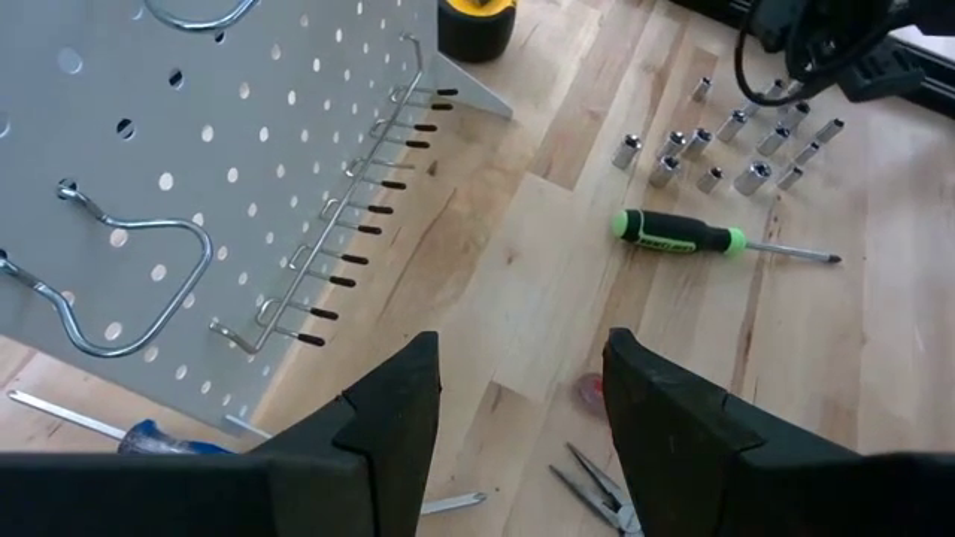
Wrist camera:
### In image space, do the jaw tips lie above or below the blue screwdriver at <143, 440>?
Above.

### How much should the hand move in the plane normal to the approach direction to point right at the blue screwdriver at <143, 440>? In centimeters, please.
Left: 20.8 cm, down: 13.3 cm.

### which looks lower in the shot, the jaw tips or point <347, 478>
Point <347, 478>.

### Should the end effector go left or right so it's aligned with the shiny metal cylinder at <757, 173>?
Right.

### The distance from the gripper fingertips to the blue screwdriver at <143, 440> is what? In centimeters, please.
28.0 cm.

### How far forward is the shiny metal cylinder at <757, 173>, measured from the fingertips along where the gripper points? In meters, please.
0.334 m.

